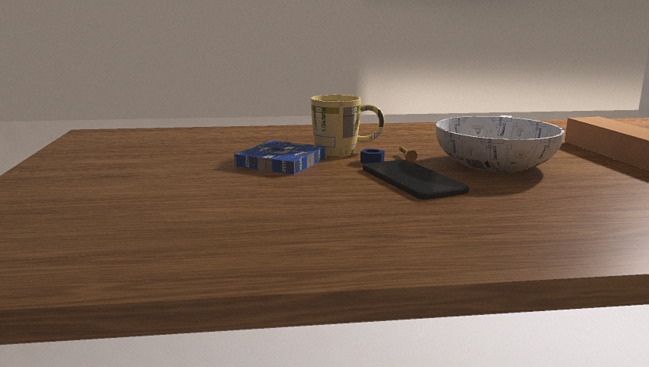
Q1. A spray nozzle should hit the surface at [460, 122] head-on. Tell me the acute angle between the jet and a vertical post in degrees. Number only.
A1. 86

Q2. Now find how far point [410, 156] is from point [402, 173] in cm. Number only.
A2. 9.3

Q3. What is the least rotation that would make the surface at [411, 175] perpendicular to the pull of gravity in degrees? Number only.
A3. 0

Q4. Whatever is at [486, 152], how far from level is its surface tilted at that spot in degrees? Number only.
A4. 72

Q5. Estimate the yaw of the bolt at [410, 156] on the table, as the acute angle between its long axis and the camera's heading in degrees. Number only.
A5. 10

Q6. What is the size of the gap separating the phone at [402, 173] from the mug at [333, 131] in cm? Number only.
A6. 7.9

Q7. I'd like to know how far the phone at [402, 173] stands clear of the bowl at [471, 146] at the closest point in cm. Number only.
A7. 4.4

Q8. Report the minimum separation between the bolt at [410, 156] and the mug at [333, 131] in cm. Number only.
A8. 3.8

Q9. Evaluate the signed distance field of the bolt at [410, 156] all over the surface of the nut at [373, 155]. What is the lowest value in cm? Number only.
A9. 3.0

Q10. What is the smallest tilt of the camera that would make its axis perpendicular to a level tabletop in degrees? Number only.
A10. 73

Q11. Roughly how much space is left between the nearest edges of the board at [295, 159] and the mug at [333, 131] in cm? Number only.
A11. 1.0

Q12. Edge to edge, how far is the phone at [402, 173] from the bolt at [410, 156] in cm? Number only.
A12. 1.3

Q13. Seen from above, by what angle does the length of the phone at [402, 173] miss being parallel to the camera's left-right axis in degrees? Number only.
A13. 66

